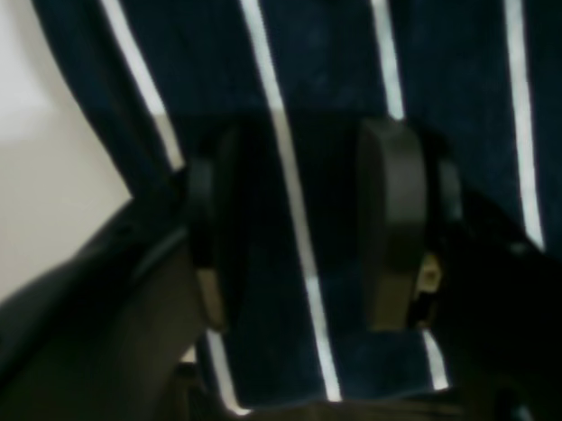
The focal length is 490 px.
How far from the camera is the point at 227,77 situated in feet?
0.371

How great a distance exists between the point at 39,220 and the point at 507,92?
5.49 inches

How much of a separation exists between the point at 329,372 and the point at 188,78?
86 mm

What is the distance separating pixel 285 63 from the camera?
0.360ft

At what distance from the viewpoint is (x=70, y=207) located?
0.154 metres

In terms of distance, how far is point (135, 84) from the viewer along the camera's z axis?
4.59 inches

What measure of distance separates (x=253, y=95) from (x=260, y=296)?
0.173ft

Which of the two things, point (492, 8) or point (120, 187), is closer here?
point (492, 8)

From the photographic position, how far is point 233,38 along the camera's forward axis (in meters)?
0.109

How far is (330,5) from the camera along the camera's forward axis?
4.08 inches

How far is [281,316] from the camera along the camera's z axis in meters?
0.133

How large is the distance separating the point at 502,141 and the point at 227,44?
68mm

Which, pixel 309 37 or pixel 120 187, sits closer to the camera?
pixel 309 37

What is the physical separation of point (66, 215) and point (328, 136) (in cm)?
8.9

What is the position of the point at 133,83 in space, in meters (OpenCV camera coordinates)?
(-0.034, -0.030, 0.117)

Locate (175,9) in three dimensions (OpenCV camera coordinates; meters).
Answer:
(-0.023, -0.045, 0.109)

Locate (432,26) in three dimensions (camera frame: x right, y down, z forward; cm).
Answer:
(3.3, -4.0, 10.3)

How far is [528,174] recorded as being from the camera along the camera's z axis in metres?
0.115

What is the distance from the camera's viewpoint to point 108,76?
0.383 ft
